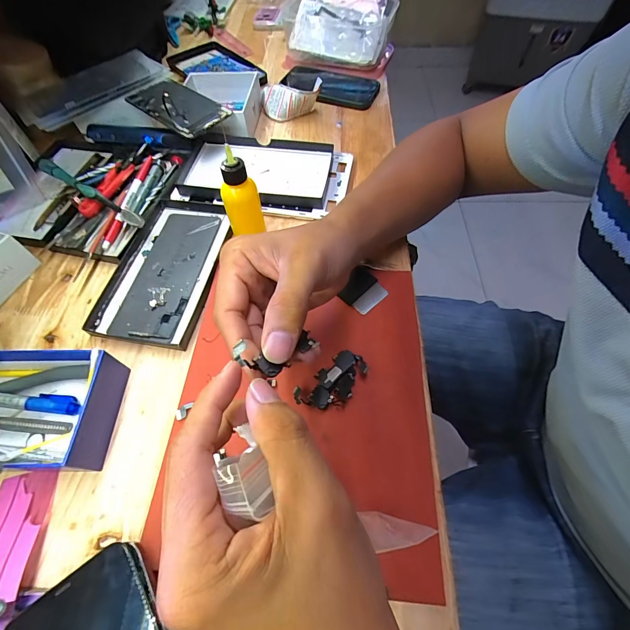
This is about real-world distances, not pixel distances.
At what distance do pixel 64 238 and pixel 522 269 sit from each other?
1.237 m

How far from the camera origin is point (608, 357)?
25.6 cm

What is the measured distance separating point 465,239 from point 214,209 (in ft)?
3.166

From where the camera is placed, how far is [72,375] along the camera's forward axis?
27.2 centimetres

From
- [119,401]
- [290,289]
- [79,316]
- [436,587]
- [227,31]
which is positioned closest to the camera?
[290,289]

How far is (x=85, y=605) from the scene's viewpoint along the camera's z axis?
0.188 meters

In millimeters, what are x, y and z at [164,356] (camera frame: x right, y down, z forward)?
(-136, 37, 293)

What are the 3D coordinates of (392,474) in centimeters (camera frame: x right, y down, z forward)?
(5.6, 11.5, 24.4)

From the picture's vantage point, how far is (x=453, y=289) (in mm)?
1177

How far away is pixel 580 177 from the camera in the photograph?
0.274 metres

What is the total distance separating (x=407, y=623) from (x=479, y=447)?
0.333m

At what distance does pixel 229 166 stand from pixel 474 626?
44.2 centimetres

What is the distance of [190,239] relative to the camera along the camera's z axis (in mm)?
353

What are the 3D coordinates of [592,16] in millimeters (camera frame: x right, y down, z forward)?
(964, -1043, 1133)

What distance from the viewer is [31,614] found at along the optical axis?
187mm

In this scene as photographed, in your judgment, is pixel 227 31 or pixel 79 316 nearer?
pixel 79 316

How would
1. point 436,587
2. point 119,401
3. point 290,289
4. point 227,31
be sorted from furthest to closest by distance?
1. point 227,31
2. point 119,401
3. point 436,587
4. point 290,289

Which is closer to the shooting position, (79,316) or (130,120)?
(79,316)

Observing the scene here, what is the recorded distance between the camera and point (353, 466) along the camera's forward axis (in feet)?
0.799

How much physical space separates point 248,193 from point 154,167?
18.0 centimetres

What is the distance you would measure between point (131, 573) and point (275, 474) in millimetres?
141

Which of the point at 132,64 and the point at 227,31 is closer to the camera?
the point at 132,64

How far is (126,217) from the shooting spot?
331 millimetres
